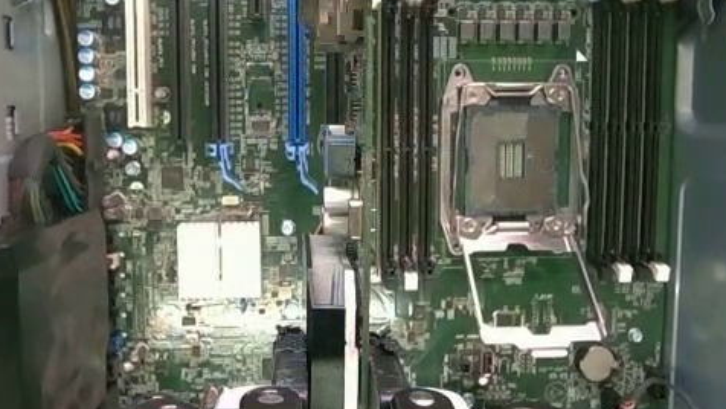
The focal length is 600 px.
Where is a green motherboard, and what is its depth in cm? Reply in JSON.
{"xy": [218, 252], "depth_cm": 32.1}
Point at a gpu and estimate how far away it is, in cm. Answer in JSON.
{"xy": [334, 327], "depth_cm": 13.2}
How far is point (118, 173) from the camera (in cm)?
32.0
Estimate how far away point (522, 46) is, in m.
0.321
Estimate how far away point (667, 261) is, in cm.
33.3
